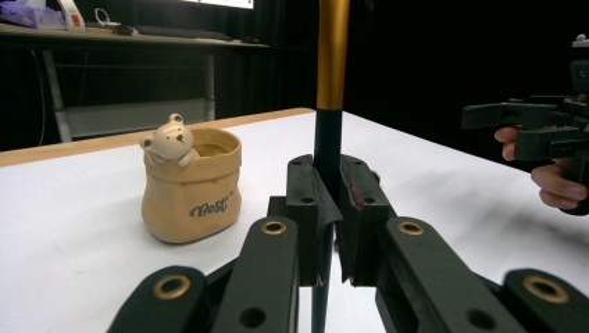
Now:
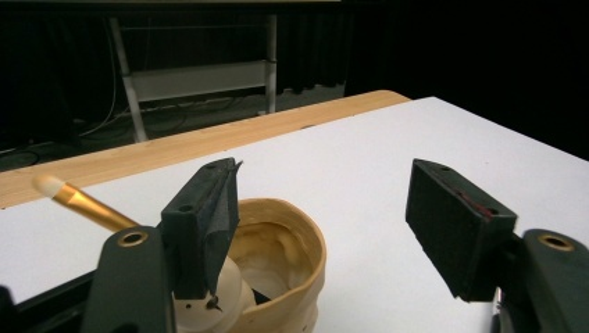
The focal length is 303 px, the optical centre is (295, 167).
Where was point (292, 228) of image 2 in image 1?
[222, 144]
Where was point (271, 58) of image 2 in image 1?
[209, 97]
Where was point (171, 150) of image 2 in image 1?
[126, 141]
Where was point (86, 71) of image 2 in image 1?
[12, 106]
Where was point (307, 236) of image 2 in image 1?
[230, 145]
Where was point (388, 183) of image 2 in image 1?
[296, 153]
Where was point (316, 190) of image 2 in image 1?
[243, 157]
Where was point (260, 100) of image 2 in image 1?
hidden
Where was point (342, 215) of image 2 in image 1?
[261, 168]
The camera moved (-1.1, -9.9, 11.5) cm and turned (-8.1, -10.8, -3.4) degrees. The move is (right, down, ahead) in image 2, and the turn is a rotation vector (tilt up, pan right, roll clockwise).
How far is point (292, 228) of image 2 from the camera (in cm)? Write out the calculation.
Same point in image 1: (222, 144)
Lens distortion: small
With the camera's turn undone = (222, 144) rotated by (8.1, 10.8, 3.4) degrees = (282, 99)
Disparity in y = 99 - 228 = -129 px
Pixels from centre = 99 - 167 = -68 px
Depth = (focal length × move down - pixels from centre × move ahead) / disparity = (303 × (-9.9) - (-68) × 11.5) / (-129) = (-2999.7 - (-782)) / (-129) = -2217.7 / (-129) = 17.2 cm
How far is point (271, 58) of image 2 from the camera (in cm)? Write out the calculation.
Same point in image 1: (209, 97)
Lens distortion: small
With the camera's turn undone = (209, 97) rotated by (8.1, 10.8, 3.4) degrees = (271, 50)
Disparity in y = 50 - 58 = -8 px, too small to triangulate
Depth ≈ 165.0 cm
